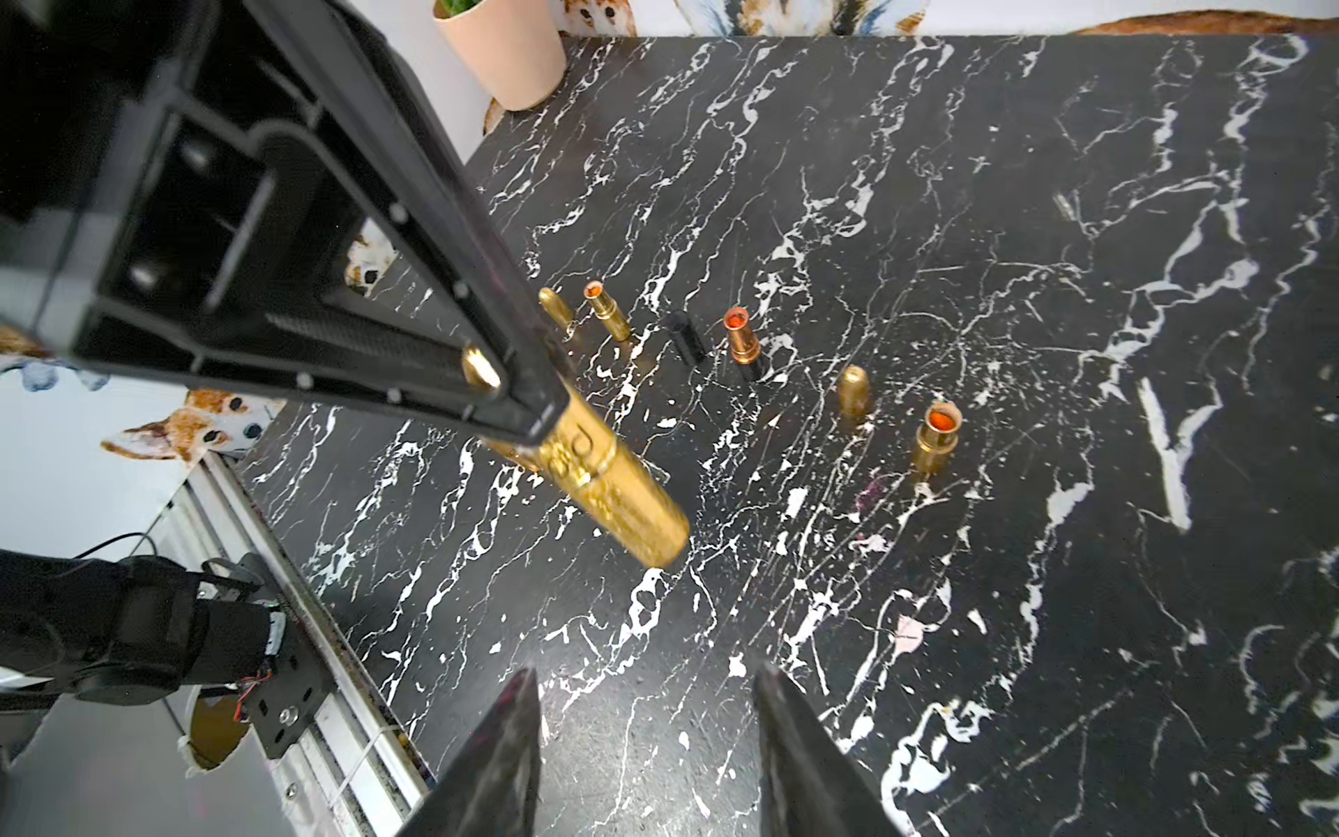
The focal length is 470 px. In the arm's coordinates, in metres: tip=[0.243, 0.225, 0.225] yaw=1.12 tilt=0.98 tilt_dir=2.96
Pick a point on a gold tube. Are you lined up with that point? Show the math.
Gold tube: pixel (607, 309)
Where the gripper would land, going straight down: (786, 684)
Gap right in the image: about -0.109 m
Gap up in the image: about 0.254 m
Image right, in the arm's axes = (cos(yaw), sin(yaw)) = (cos(1.12), sin(1.12)) = (0.436, 0.900)
Image up, in the arm's axes = (-sin(yaw), cos(yaw)) = (-0.900, 0.436)
Move = gap right * image right + gap up * image up = -0.109 * (0.436, 0.900) + 0.254 * (-0.900, 0.436) = (-0.276, 0.013) m
Goal = tip + move = (0.243, 0.225) + (-0.276, 0.013) = (-0.033, 0.238) m
Length of the move = sqrt((-0.276)^2 + 0.013^2) = 0.276 m
Lined up (within 0.02 m)? 0.276 >= 0.02, so no
